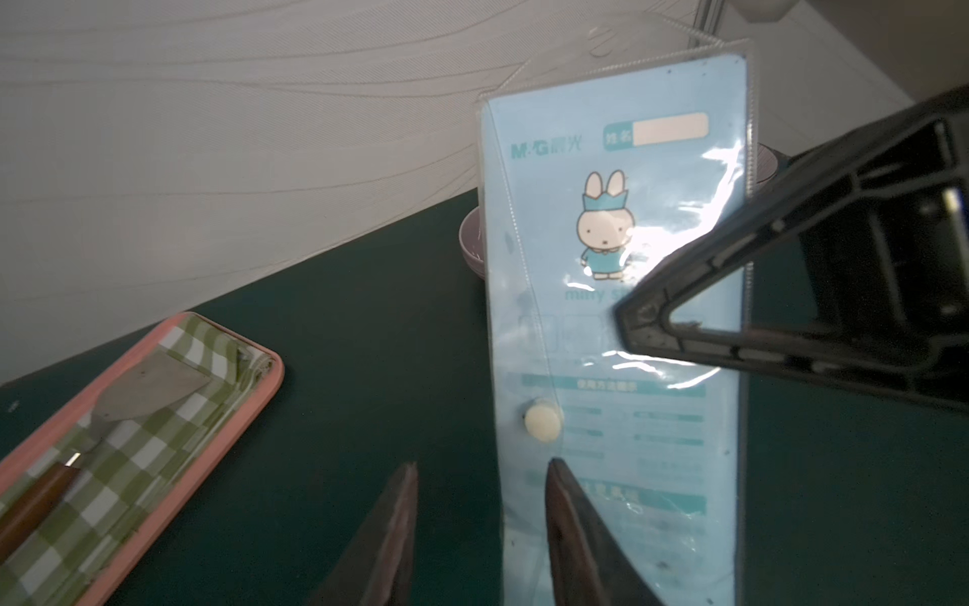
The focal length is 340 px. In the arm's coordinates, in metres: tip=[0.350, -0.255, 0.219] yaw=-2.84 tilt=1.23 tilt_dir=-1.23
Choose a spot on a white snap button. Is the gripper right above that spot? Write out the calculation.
White snap button: at (543, 419)
Spot straight below the gripper: (499, 532)
Error right in the image ~ 0.021 m
Error up in the image ~ 0.023 m
Image right, in the arm's axes = (cos(yaw), sin(yaw)) = (cos(-2.84), sin(-2.84)) = (-0.955, -0.297)
Image up, in the arm's axes = (-sin(yaw), cos(yaw)) = (0.297, -0.955)
Move = error right * image right + error up * image up = 0.021 * (-0.955, -0.297) + 0.023 * (0.297, -0.955) = (-0.013, -0.028) m
Goal = tip + move = (0.350, -0.255) + (-0.013, -0.028) = (0.337, -0.283) m
Length of the move = sqrt((-0.013)**2 + (-0.028)**2) = 0.031 m
Lined up (within 0.02 m)? 0.031 >= 0.02, so no
